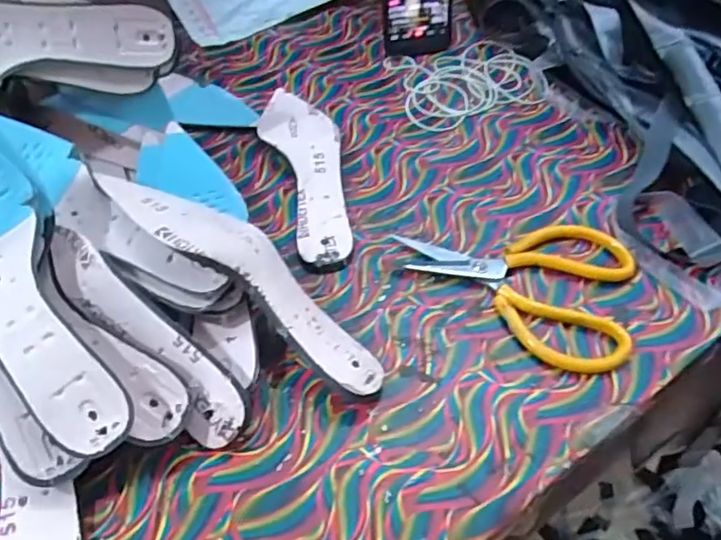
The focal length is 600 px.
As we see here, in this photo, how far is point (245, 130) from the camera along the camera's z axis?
59.3 cm

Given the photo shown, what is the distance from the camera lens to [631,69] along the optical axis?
1.895 ft

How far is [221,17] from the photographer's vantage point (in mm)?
714

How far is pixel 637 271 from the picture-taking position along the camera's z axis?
0.48 metres

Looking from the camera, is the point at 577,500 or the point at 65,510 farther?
the point at 577,500

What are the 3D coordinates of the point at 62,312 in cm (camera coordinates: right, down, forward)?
(-18.1, 2.6, 36.3)

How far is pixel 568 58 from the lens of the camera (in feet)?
2.06

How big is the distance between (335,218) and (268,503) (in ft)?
0.77

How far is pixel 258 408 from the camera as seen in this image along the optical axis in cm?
40.4

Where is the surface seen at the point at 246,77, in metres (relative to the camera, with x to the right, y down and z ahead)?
(-0.126, -0.213, 0.661)

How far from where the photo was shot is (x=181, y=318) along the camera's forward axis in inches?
16.73

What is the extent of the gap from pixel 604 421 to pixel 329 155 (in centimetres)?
31.4

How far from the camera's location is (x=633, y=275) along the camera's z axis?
470 mm

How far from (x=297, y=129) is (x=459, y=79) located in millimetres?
198

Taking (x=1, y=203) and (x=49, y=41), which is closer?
(x=1, y=203)

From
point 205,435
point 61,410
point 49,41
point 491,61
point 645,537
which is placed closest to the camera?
point 61,410

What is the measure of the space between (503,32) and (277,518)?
579mm

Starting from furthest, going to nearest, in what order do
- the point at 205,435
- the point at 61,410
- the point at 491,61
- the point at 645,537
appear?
the point at 645,537, the point at 491,61, the point at 205,435, the point at 61,410

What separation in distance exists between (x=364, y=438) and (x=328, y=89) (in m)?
0.39

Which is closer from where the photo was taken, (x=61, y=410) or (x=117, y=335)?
(x=61, y=410)

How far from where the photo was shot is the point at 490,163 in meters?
0.56

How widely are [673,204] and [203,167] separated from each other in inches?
15.45

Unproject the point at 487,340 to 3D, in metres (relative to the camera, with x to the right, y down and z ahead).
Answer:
(0.093, 0.052, 0.439)
